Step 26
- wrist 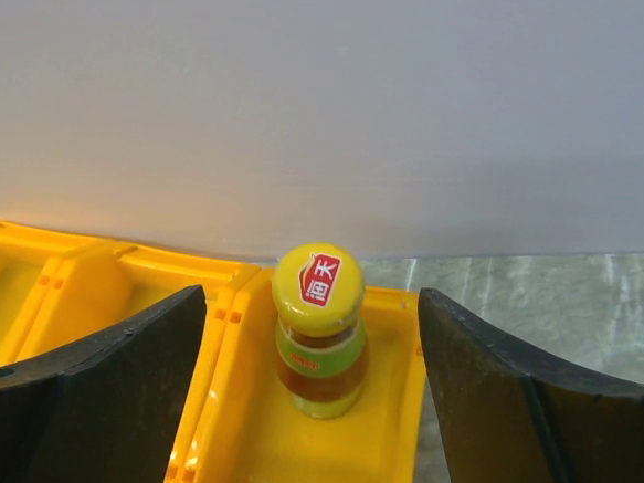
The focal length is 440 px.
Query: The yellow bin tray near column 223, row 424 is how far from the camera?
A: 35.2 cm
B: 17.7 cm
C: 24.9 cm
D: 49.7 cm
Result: C
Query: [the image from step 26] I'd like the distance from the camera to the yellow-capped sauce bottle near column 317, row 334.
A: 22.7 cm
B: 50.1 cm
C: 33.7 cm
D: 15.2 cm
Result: D
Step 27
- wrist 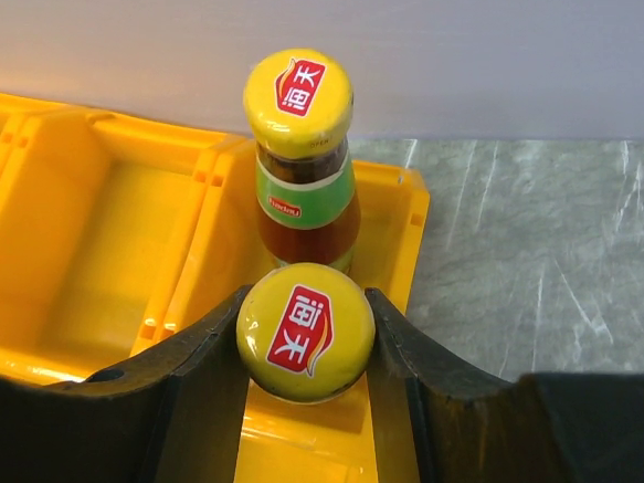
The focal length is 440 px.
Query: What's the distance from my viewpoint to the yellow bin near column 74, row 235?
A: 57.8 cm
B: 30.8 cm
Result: B
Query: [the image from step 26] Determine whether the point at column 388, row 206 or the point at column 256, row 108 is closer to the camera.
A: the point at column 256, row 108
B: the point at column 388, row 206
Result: A
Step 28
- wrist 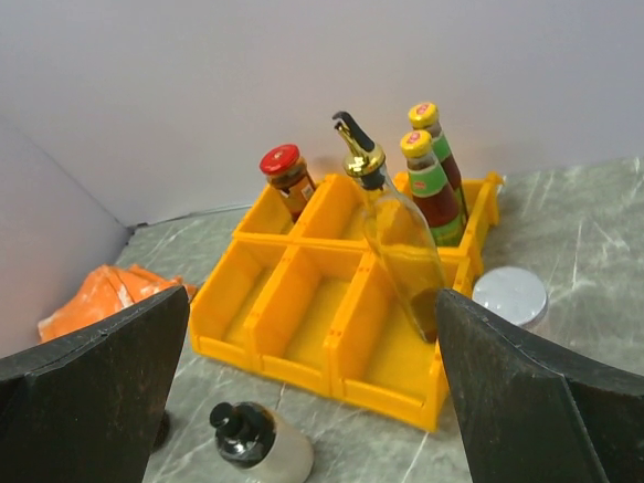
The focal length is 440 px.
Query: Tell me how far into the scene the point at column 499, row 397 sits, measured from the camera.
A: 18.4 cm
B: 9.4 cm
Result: B
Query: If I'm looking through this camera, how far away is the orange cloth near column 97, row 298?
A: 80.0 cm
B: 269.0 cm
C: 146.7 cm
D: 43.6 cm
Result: A
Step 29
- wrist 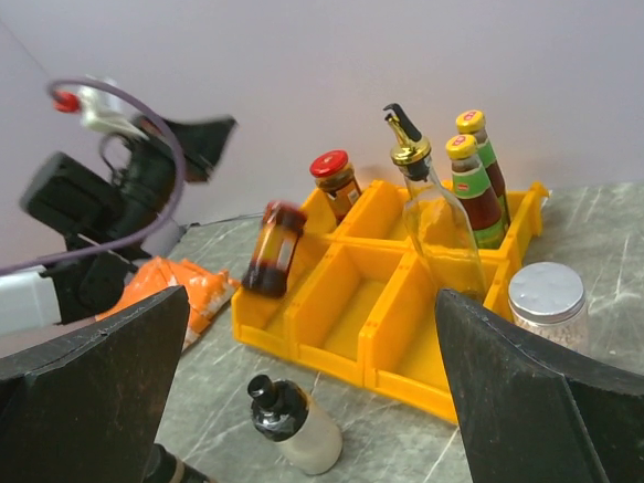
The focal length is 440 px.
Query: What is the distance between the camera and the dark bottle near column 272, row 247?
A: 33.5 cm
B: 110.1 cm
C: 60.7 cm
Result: C
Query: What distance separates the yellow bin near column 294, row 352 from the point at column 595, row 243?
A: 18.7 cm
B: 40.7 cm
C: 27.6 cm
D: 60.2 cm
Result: B
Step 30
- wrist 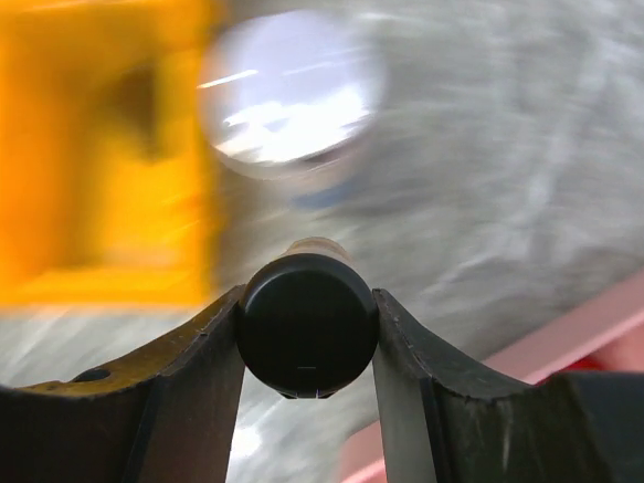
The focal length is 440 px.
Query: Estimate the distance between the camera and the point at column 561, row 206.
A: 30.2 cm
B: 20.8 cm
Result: A
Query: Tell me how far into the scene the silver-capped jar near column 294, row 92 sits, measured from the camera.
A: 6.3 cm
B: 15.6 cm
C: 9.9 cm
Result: B
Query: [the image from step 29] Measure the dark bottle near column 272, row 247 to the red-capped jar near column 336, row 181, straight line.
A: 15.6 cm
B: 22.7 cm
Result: A
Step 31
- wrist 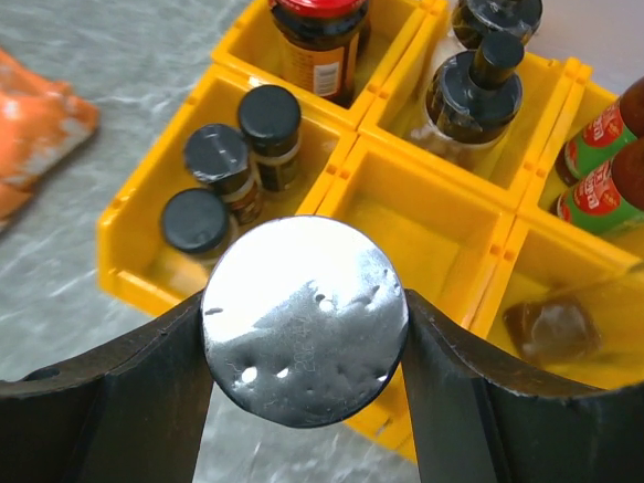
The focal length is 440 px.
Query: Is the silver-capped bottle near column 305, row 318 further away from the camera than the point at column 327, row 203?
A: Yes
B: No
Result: B
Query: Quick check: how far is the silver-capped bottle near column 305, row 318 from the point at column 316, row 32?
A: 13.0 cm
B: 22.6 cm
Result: B
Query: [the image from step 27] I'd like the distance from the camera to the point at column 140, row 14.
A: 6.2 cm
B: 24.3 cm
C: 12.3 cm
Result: B
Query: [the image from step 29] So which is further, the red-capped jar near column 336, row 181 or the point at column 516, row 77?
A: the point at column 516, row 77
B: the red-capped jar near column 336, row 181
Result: B
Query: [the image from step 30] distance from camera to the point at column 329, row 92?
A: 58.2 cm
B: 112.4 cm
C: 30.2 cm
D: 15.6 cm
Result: D
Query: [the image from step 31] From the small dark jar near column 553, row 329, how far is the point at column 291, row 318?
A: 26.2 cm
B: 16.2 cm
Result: A
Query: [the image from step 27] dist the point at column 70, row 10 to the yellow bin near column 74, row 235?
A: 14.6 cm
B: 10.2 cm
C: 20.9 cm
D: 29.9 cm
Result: A
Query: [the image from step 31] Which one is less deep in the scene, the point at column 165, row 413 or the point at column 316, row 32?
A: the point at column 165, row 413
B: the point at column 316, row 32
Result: A
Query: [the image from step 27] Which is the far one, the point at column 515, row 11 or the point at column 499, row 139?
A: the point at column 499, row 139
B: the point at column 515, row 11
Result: A
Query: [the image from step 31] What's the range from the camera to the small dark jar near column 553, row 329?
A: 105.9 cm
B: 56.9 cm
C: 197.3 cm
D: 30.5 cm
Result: D
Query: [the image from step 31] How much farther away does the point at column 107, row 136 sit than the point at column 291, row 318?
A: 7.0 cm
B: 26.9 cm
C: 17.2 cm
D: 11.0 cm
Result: B
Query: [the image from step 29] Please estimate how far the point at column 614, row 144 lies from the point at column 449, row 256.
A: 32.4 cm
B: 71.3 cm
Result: A
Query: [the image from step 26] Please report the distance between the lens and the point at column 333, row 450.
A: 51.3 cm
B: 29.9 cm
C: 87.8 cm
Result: B
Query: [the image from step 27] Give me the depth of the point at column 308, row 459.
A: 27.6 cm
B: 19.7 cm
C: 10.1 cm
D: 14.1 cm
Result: A
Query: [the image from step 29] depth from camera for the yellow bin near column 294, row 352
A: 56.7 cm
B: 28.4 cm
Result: A
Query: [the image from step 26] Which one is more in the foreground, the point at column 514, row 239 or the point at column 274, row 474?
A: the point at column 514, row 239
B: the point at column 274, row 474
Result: B
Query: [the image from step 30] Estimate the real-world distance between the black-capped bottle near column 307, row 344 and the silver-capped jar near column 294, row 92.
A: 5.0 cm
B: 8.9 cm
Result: B
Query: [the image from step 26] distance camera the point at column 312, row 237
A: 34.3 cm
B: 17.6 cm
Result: A
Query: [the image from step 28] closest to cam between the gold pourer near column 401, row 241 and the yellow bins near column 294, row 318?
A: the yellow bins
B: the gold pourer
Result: B
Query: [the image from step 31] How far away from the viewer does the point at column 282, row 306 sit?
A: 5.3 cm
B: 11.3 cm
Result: B
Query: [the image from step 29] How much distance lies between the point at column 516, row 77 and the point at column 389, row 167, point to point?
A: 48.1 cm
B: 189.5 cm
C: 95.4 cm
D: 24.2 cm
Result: D
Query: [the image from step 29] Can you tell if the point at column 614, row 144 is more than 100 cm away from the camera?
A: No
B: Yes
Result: A
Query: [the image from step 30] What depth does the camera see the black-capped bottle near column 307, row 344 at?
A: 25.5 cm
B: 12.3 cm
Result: B
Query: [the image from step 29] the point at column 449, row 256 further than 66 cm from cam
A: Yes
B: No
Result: B
